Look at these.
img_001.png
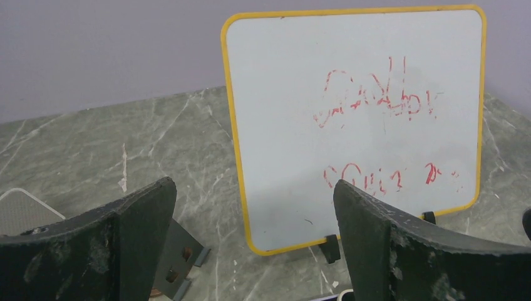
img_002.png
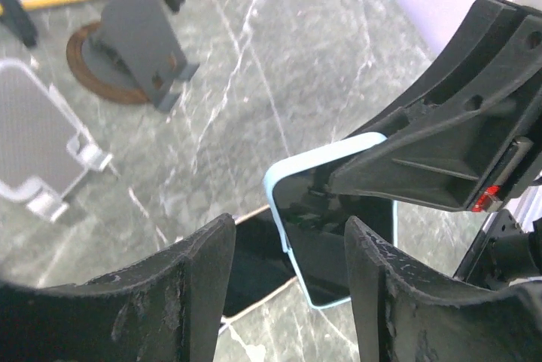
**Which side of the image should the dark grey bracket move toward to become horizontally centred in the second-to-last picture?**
Right

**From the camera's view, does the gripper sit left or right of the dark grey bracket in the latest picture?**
Right

